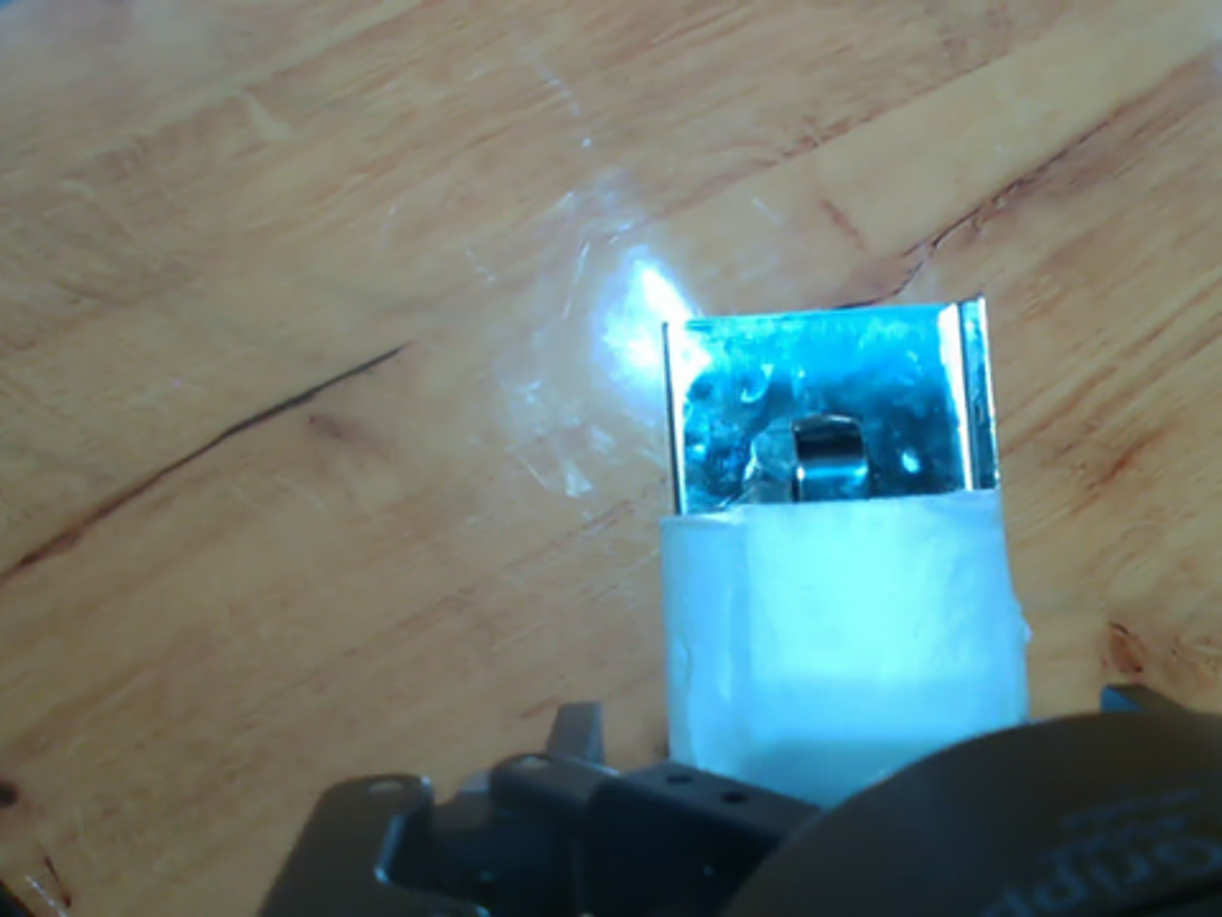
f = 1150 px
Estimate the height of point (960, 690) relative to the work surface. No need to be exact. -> Its height is 11 centimetres.
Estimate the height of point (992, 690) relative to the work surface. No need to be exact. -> It's 10 centimetres up.
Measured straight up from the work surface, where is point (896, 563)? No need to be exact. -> It's 11 centimetres up.
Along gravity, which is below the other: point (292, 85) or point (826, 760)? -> It's point (292, 85).
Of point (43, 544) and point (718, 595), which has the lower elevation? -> Point (43, 544) is lower.
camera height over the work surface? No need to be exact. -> The camera is at 38 centimetres.
